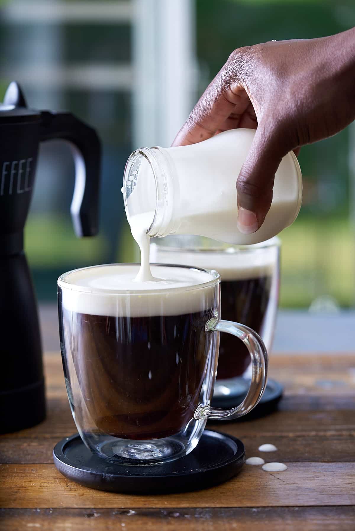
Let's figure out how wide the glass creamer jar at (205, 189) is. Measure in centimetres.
It measures about 5.5 cm.

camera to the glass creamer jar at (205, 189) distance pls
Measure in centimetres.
The depth is 54.6 cm.

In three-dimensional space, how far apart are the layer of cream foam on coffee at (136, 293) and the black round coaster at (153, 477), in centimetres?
Best guess: 9.6 cm.

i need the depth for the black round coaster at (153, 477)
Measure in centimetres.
Depth: 51.1 cm.

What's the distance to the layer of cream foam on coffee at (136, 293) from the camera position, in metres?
About 0.511 m from the camera.

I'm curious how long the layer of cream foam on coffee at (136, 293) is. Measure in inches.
It comes to about 3.2 in.

